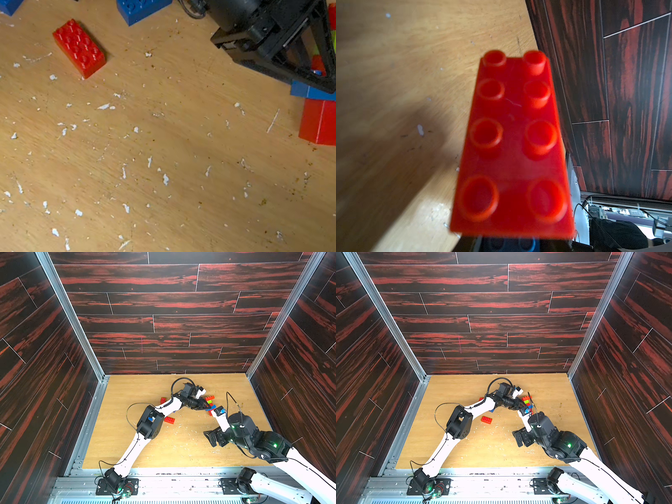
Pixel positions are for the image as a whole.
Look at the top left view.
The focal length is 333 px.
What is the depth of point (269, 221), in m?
0.329
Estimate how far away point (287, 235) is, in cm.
32.4
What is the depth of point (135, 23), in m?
0.415
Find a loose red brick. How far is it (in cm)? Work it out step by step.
Pixel: (79, 47)
Edges: (62, 26), (97, 70)
Apparent size = sqrt((97 - 62)^2 + (70 - 26)^2) = 56 px
Real size ≈ 6.7 cm
Distance = focal length * real size / apparent size = 333 * 6.7 / 56 = 39.8 cm
